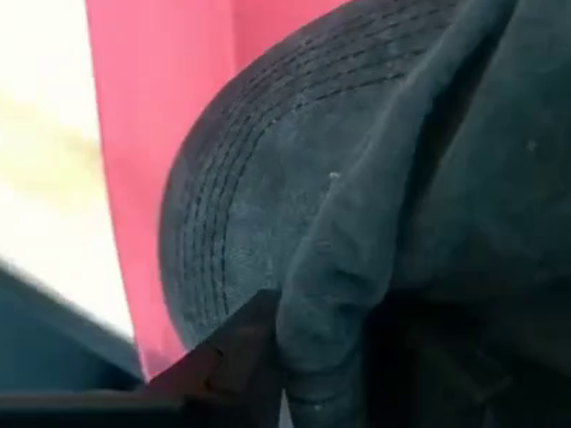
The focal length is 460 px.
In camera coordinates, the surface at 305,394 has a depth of 8.8 cm.
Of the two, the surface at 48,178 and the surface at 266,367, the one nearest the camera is the surface at 266,367.
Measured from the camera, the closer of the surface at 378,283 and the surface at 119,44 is the surface at 378,283.
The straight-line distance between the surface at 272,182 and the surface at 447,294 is 4.7 cm.
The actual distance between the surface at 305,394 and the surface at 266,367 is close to 2.0 cm.
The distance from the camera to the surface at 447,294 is 9.3 cm.
